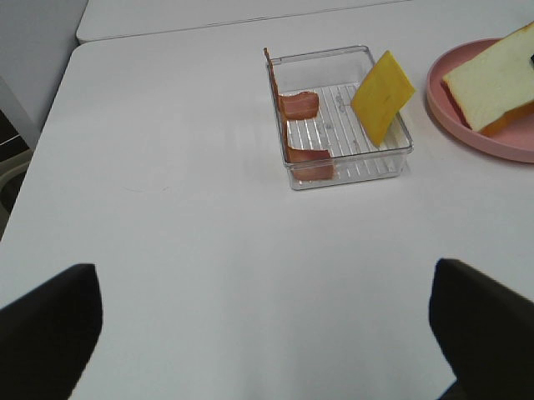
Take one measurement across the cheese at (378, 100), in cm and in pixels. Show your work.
Physical size ≈ 7.9 cm
Opposite edges: (363, 125), (400, 67)
Size in pixels = √((400 − 363)² + (125 − 67)²) = 69 px
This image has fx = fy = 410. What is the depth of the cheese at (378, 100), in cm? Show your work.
Distance from the camera = focal length × physical size / size in pixels = 410 × 7.9 / 69 = 46.9 cm
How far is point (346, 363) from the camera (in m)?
0.335
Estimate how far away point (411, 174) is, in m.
0.456
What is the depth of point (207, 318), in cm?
37.0
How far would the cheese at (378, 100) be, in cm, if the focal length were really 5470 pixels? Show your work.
Distance from the camera = focal length × physical size / size in pixels = 5470 × 7.9 / 69 = 626.3 cm
